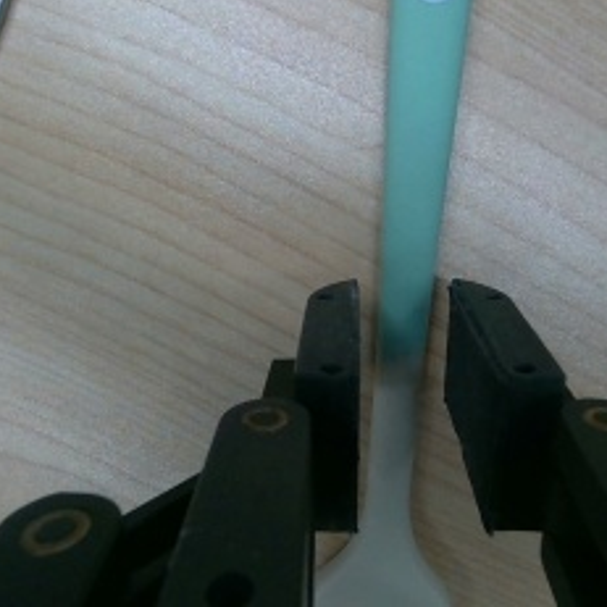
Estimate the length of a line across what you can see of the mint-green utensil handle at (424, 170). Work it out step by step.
Actual size ≈ 1.2 cm
Edge pixels: (385, 167), (448, 172)
Size in the image = √((448 - 385)² + (172 - 167)²) = 63 px
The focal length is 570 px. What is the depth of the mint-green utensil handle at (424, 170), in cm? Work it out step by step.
Depth = focal length · actual size / size in the image = 570 · 1.2 / 63 = 10.9 cm
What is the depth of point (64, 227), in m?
0.114
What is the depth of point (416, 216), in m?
0.108
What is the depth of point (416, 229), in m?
0.108
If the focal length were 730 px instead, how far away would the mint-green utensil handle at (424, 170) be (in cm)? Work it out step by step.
Depth = focal length · actual size / size in the image = 730 · 1.2 / 63 = 13.9 cm
